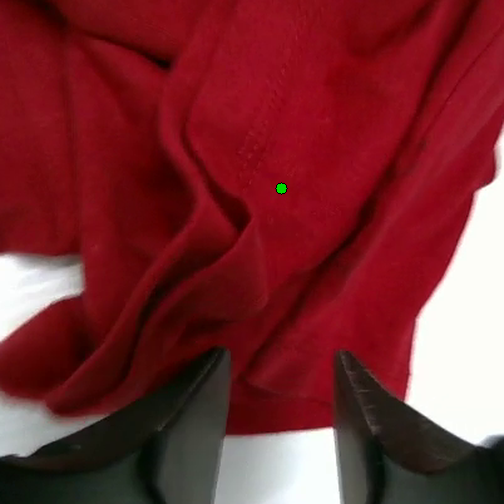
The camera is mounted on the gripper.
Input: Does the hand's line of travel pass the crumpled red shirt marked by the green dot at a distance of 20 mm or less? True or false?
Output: false
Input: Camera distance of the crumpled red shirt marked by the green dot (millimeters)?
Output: About 144 mm.
